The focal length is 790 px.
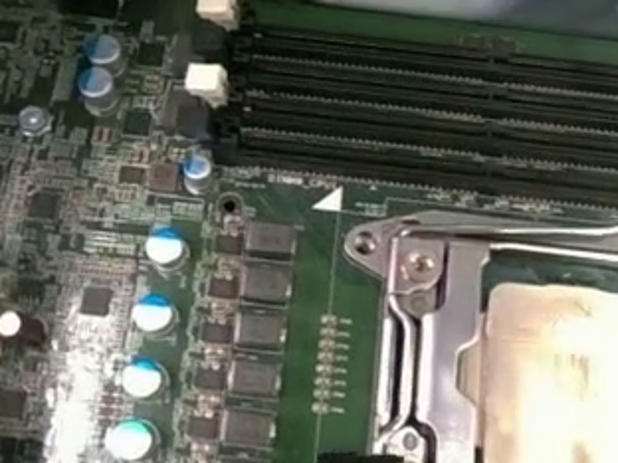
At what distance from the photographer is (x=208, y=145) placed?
0.183m

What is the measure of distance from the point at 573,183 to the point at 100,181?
4.43 inches

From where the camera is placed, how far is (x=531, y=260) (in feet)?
0.589

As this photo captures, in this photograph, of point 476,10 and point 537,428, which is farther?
point 476,10

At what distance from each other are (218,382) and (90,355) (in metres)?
0.029

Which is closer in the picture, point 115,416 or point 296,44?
point 115,416

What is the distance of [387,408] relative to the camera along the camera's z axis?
17.0 cm

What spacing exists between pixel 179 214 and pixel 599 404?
0.101m

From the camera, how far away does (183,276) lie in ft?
0.588

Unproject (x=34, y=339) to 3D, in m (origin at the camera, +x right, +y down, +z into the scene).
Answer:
(-0.059, 0.023, 0.170)

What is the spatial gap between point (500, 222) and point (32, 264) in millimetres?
108

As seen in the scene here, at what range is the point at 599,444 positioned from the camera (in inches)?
6.52

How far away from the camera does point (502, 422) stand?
0.167 metres

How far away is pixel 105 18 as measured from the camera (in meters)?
0.197

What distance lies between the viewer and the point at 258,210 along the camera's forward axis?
7.27 inches

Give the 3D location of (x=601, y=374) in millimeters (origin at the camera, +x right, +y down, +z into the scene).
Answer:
(63, 31, 169)

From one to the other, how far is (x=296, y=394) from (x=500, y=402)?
43 mm

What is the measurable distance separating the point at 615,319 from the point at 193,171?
0.099m

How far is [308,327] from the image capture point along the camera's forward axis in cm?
17.7

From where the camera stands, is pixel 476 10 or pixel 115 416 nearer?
pixel 115 416

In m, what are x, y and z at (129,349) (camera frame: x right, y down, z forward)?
(-0.039, 0.026, 0.174)
